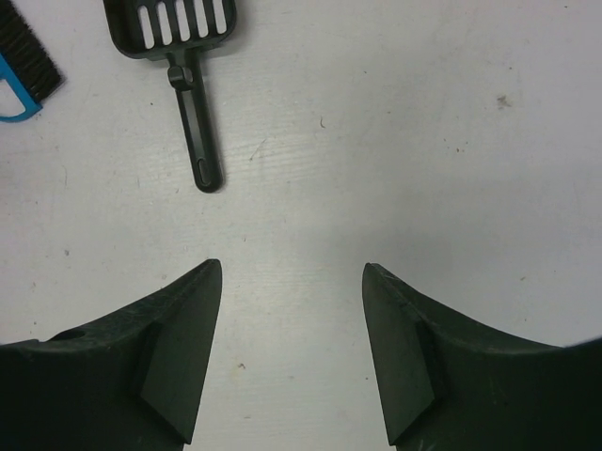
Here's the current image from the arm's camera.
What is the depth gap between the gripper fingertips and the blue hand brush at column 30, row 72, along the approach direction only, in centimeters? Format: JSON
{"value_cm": 22.0}
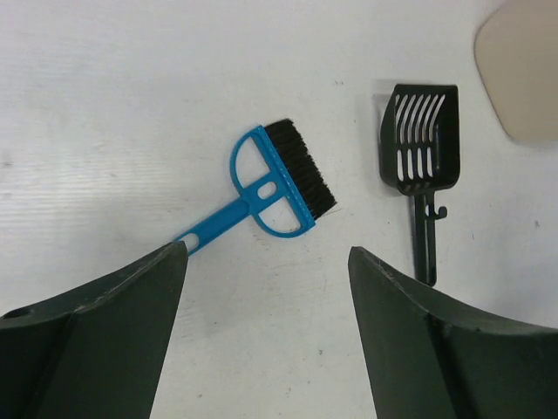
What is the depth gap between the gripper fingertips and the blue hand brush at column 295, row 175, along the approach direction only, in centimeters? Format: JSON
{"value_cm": 15.0}
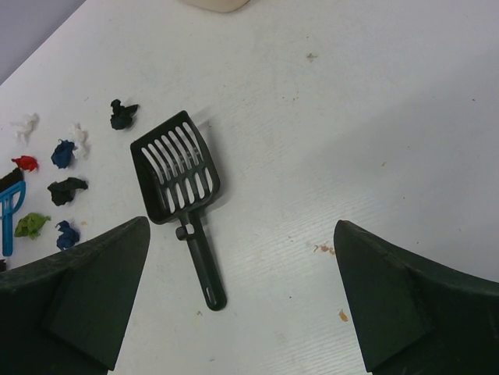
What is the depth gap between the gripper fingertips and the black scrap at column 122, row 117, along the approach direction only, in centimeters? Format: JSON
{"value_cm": 27.5}
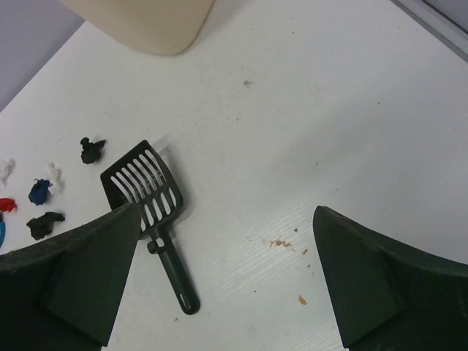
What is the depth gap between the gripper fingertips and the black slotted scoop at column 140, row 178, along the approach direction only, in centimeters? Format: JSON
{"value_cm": 17.7}
